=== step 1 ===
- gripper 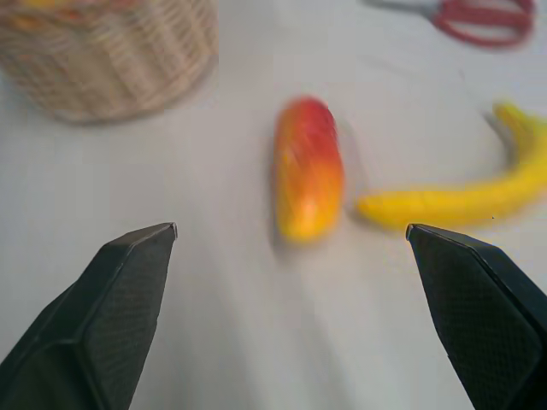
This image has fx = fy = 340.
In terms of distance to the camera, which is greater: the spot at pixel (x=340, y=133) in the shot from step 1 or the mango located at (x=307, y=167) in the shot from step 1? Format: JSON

{"result": "spot at pixel (x=340, y=133) in the shot from step 1"}

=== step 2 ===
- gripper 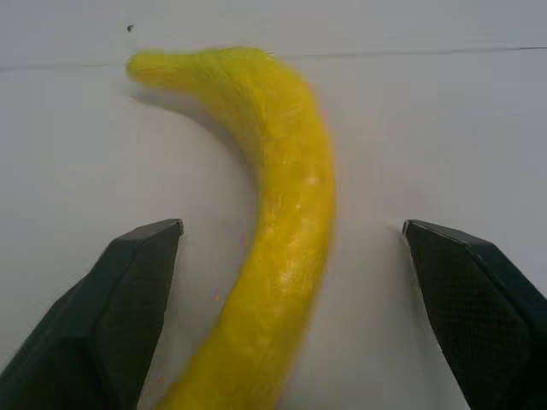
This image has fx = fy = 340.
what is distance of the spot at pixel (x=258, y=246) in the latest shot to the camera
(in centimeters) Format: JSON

{"result_cm": 7.6}

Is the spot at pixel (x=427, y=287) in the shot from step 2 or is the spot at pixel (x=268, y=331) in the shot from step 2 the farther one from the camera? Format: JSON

{"result": "spot at pixel (x=427, y=287) in the shot from step 2"}

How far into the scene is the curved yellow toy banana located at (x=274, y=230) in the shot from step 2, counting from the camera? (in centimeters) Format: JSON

{"result_cm": 7.4}

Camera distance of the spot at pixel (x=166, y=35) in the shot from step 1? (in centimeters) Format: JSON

{"result_cm": 25.9}

